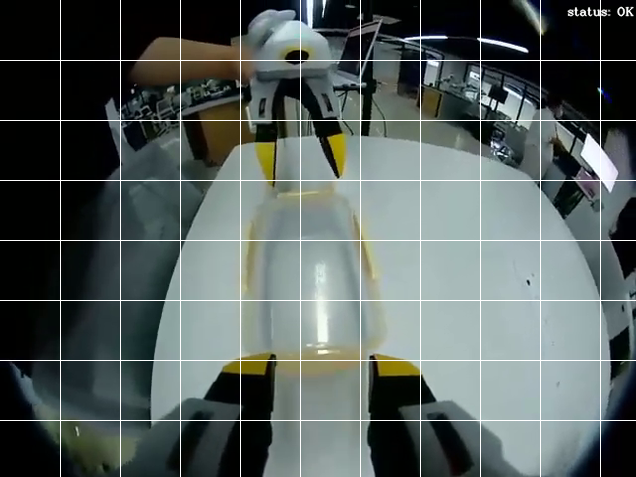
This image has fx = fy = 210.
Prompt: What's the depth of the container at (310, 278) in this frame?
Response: 9.9 inches

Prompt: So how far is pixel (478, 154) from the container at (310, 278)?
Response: 151.3 inches

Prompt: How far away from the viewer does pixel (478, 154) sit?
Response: 95.5 inches

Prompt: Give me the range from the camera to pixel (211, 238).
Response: 11.6 inches

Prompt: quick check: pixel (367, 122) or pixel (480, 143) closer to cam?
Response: pixel (367, 122)

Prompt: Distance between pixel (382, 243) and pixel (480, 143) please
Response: 184.8 inches

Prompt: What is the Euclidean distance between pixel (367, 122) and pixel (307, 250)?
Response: 28.6 inches

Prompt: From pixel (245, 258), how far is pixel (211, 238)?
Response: 3.1 inches

